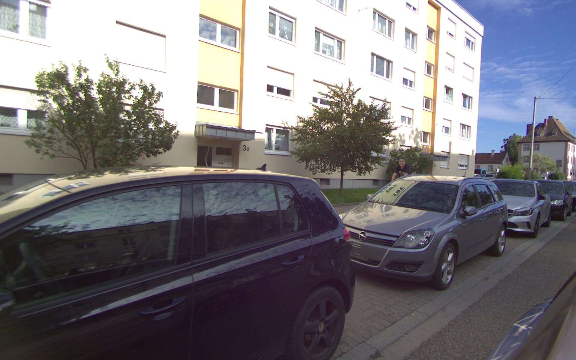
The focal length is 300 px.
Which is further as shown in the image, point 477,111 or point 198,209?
point 477,111

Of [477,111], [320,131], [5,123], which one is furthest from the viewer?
[477,111]

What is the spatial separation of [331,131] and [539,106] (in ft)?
116

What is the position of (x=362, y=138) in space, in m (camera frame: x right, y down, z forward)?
(3.23, -1.51, 12.22)

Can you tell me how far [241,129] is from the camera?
12.3m

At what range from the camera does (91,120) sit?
8.47 meters

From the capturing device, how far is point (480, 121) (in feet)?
98.0

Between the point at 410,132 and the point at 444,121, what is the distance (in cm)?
553

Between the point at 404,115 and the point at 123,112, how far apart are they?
64.4ft

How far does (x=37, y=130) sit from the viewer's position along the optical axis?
26.8 ft

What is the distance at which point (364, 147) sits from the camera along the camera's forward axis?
12473mm

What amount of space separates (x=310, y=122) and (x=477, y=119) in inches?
969

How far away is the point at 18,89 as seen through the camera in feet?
29.9

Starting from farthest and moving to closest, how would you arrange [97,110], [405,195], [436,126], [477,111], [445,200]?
[477,111]
[436,126]
[97,110]
[405,195]
[445,200]

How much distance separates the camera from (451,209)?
434 centimetres

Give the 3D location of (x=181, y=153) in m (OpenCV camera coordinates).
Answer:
(-4.15, -0.92, 12.09)

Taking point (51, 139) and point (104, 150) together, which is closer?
point (104, 150)

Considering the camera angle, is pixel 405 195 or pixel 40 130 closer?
pixel 405 195

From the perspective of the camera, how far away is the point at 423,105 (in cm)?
2583

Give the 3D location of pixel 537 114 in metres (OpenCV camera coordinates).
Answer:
(28.36, -6.71, 33.37)

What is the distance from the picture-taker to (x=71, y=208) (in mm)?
1338

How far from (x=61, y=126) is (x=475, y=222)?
34.1 ft

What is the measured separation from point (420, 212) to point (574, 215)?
41.8 ft
